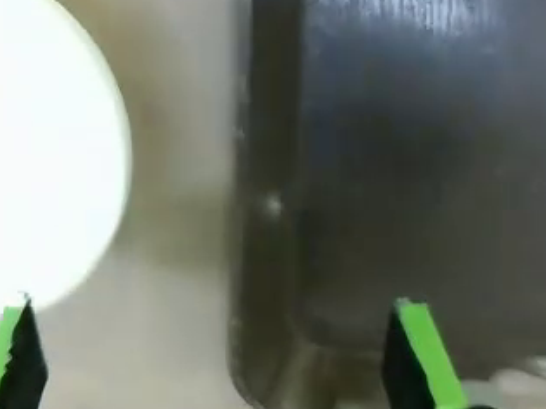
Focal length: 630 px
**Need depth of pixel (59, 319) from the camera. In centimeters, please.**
24.5

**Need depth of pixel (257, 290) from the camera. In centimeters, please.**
21.4

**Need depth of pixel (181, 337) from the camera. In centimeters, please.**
24.4

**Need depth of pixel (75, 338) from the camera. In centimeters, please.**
24.8

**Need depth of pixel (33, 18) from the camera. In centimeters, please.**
15.8

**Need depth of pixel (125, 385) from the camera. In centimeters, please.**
25.5

